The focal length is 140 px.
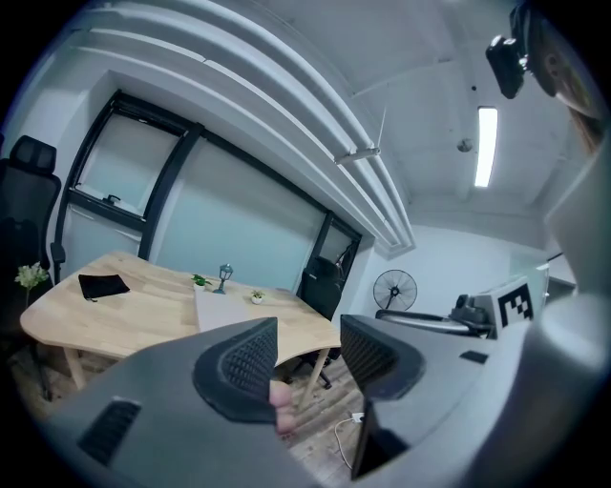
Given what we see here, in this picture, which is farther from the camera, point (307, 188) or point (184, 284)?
point (307, 188)

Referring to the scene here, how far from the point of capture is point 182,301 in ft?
1.592

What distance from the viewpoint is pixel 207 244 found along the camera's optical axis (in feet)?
3.618

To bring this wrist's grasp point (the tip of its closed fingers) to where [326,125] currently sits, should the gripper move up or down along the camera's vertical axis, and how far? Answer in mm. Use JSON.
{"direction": "up", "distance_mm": 871}

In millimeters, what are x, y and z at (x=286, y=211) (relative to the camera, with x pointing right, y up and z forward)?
(-214, 359, 1525)

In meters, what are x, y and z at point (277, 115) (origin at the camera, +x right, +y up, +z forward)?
(-0.217, 0.952, 0.841)

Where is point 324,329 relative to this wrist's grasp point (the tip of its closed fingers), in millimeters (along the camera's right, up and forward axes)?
(97, -463, 678)

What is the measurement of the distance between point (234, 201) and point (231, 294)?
81.7 centimetres

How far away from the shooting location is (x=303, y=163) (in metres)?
1.157

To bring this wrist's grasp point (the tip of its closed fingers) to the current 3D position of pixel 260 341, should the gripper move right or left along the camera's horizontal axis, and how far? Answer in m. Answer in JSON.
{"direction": "left", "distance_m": 0.039}

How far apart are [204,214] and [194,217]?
3.57 inches

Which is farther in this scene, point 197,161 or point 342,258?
point 342,258

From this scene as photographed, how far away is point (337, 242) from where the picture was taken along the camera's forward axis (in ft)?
7.260

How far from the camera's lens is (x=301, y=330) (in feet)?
2.274

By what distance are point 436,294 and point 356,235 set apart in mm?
1798

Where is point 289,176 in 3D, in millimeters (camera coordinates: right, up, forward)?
(-165, 658, 1317)

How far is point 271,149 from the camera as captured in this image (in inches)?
37.76

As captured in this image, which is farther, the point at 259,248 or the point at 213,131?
the point at 259,248

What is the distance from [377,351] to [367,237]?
2414 mm

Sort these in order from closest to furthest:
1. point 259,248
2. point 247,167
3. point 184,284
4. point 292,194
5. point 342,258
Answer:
point 184,284, point 247,167, point 259,248, point 292,194, point 342,258

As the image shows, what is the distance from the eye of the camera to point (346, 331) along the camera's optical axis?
10.2cm

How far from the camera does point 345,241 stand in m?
2.323

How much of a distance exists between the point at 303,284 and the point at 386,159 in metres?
2.205

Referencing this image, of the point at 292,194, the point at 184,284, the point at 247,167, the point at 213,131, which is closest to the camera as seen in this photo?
the point at 184,284

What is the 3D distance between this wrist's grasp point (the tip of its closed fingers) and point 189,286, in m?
0.834

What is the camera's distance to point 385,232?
231.4 cm

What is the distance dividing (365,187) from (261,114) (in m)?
1.140
